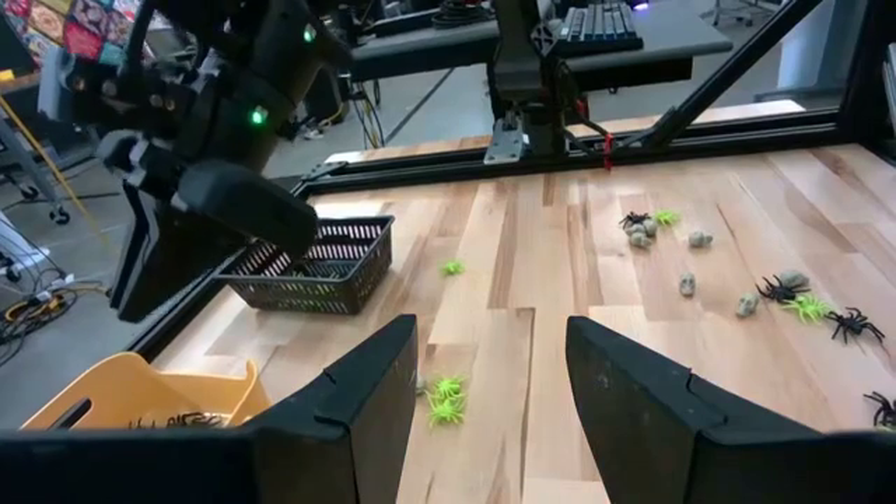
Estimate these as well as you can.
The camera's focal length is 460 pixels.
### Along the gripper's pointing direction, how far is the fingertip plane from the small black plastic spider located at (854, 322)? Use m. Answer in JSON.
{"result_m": 0.181}

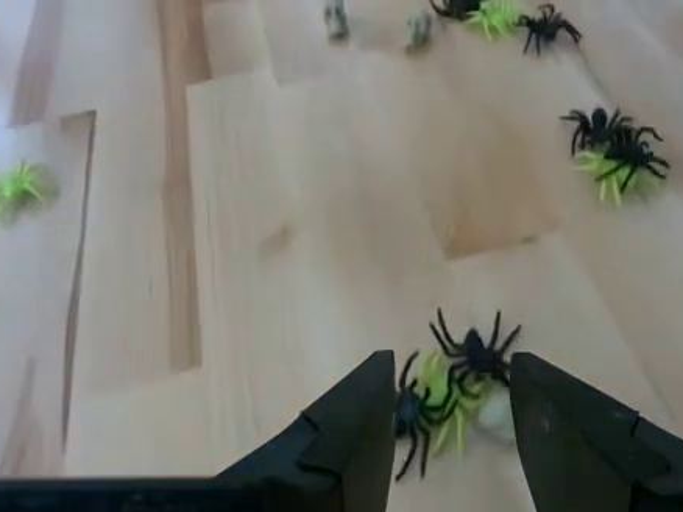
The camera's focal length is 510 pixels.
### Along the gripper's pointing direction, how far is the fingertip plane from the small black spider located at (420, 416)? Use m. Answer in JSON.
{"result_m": 0.028}

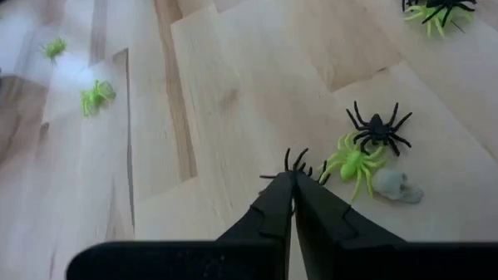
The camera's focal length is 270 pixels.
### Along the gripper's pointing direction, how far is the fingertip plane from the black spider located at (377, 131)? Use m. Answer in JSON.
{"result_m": 0.026}

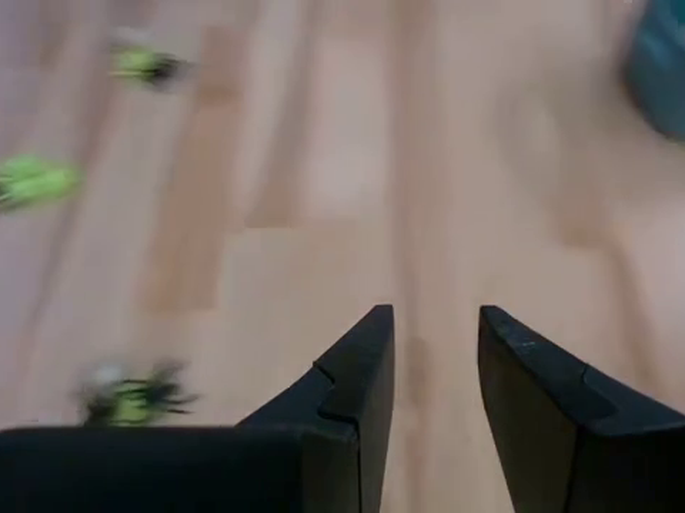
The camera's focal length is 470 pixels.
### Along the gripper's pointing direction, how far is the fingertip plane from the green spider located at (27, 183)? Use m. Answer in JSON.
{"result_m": 0.168}

